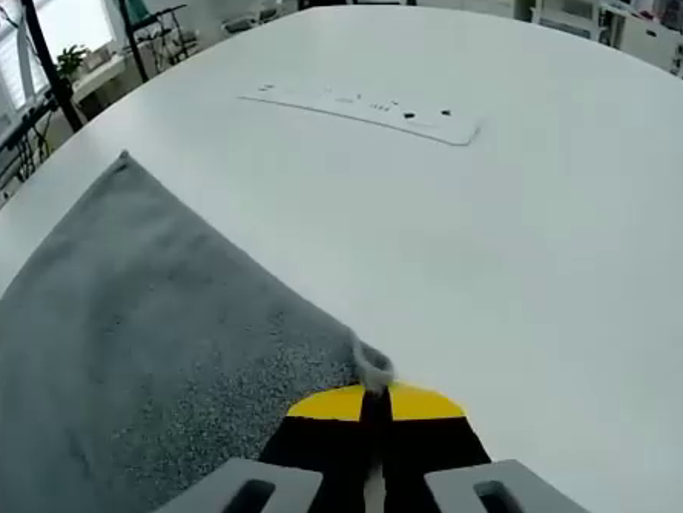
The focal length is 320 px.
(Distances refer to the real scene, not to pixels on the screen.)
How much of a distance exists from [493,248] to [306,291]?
11.0 centimetres

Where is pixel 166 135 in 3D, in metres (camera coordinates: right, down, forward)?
(-0.222, -0.147, 0.344)

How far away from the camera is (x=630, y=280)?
0.139 meters

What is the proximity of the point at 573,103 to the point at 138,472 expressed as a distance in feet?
1.583

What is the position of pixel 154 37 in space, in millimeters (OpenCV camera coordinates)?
(-1342, -1475, 1584)

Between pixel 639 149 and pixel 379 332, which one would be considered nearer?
pixel 379 332

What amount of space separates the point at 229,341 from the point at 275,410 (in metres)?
0.046

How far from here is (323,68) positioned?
38.7 centimetres

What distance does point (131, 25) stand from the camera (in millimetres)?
1154

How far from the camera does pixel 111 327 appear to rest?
0.172 metres

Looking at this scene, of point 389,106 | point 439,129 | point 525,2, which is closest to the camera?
point 439,129

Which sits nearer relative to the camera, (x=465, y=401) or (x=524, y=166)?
(x=465, y=401)

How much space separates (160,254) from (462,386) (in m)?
0.207

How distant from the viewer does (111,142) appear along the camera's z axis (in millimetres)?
392

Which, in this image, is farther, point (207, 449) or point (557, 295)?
point (557, 295)

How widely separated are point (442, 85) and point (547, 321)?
27.9 centimetres

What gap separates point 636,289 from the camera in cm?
13.4

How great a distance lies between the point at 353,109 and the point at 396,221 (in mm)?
154

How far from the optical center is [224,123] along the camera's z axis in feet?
1.074

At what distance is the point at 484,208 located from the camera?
7.62 inches

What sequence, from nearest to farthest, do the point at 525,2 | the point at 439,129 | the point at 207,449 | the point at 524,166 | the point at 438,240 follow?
1. the point at 207,449
2. the point at 438,240
3. the point at 524,166
4. the point at 439,129
5. the point at 525,2

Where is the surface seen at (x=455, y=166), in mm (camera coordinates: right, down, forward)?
(83, -66, 222)

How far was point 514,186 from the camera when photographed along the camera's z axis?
20.1 centimetres
